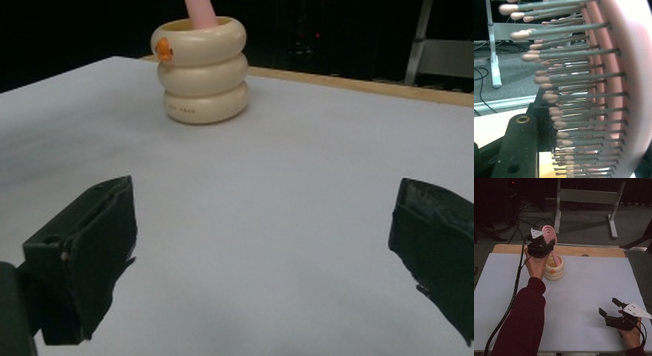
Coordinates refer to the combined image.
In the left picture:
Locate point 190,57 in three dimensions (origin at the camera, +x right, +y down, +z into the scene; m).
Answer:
(-0.046, -0.119, 0.316)

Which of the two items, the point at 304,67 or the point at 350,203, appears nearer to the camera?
the point at 350,203

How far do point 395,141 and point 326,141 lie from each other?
6.2cm

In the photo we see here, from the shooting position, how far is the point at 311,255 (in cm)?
20.0

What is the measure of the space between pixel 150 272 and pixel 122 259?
0.400 ft

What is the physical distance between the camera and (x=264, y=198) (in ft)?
0.82

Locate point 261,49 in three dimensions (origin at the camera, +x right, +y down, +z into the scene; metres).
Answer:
(0.128, -0.674, 1.692)

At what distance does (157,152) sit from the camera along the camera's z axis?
1.056 ft

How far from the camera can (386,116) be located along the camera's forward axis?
1.142ft

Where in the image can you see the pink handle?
(202, 10)

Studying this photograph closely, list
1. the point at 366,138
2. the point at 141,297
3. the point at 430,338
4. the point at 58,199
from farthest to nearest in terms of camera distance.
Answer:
the point at 366,138, the point at 58,199, the point at 141,297, the point at 430,338

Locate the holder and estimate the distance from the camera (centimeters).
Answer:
(204, 70), 32.7 centimeters

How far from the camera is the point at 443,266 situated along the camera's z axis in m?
0.07

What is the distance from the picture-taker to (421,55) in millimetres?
1498

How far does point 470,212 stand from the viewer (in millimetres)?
71

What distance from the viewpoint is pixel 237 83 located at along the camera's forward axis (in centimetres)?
35.3

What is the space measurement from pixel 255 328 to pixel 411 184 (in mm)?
116

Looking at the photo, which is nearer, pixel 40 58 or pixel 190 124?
pixel 190 124

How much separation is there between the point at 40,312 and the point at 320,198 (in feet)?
0.68
